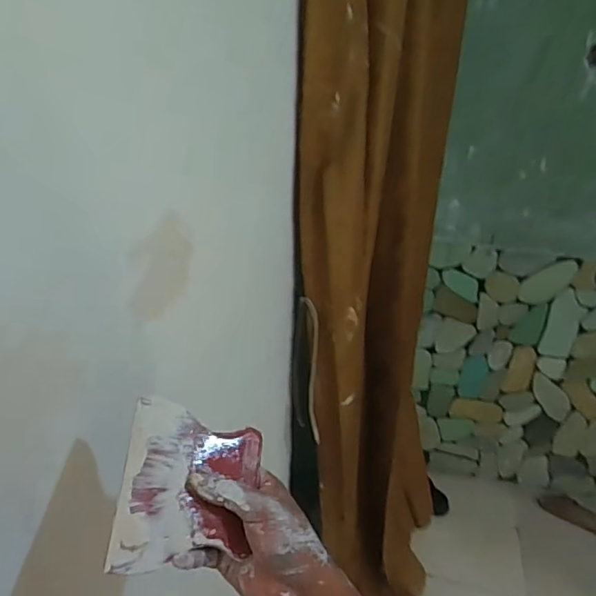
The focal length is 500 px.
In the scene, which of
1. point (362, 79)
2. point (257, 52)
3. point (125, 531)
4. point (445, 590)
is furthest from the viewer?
point (445, 590)

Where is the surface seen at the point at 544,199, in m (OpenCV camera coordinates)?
(0.699, -0.279, 1.419)

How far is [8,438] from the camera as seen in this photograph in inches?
15.54

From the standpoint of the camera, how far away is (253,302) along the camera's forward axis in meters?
0.823

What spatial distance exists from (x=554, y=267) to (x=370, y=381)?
2.488ft

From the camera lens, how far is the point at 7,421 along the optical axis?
0.391 metres

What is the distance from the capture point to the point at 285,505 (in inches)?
15.19

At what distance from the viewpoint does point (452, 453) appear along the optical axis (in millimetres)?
2017

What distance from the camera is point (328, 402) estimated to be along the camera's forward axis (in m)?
0.926

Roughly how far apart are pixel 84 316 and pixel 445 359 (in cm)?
158.5

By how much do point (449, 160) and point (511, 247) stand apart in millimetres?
332

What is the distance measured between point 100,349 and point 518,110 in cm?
132.2

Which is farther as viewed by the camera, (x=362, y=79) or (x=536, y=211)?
(x=536, y=211)

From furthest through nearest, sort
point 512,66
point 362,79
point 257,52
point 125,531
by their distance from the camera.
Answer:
1. point 512,66
2. point 362,79
3. point 257,52
4. point 125,531

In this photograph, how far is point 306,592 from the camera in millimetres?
353

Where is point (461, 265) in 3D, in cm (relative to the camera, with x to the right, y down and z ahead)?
(53.7, -10.5, 164.2)

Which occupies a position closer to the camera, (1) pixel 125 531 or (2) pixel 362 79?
(1) pixel 125 531

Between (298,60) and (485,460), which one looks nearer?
(298,60)

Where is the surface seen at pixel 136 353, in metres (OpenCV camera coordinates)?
(-0.165, 0.057, 0.512)

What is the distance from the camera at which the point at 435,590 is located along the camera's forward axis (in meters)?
1.632

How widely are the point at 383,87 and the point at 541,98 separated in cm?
80.8

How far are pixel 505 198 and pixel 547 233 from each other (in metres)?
0.169

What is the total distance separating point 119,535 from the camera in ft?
1.140
